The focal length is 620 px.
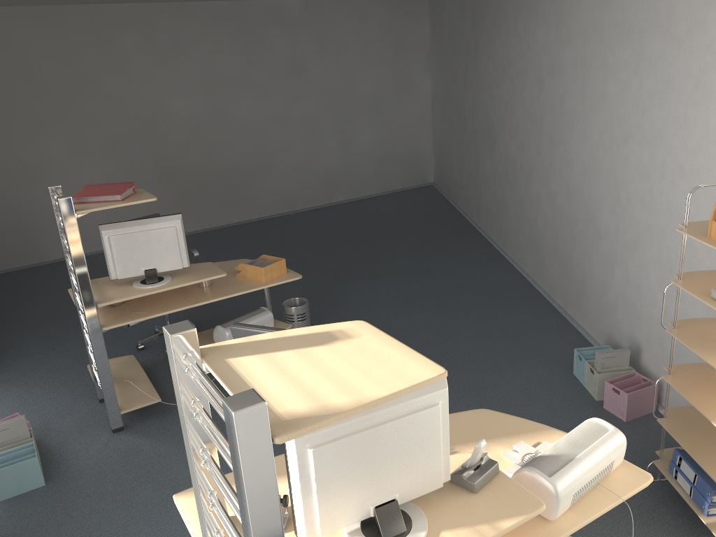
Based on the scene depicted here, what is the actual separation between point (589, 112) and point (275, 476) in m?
3.98

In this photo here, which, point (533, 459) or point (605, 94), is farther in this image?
point (605, 94)

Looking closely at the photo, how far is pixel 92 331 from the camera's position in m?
3.80

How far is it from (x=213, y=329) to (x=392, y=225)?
4020mm

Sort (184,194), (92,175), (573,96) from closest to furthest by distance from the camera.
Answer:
(573,96)
(92,175)
(184,194)

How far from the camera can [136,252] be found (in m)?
4.02

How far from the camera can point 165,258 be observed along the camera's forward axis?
4.10m

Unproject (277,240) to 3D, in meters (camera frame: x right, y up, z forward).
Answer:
(-1.04, 0.37, 8.07)

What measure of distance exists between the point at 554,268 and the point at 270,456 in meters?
4.59

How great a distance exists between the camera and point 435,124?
1004 centimetres

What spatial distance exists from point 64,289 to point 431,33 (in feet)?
21.4

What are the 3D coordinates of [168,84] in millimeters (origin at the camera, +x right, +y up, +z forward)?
(-2453, 2390, 8043)

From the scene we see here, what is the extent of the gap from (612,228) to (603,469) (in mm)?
2528

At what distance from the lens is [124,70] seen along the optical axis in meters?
7.73

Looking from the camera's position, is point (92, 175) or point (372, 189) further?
point (372, 189)

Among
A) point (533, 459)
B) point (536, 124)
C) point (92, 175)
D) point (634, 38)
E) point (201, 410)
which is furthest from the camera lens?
point (92, 175)

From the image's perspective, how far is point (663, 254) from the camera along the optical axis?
145 inches

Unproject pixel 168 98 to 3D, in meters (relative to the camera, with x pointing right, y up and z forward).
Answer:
(-2.47, 2.22, 8.08)

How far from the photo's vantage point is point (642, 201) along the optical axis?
3.87 m

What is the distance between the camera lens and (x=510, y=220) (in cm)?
657

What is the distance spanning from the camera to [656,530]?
2931 mm

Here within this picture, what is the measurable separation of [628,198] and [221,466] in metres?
3.06

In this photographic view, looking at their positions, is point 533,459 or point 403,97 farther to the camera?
point 403,97
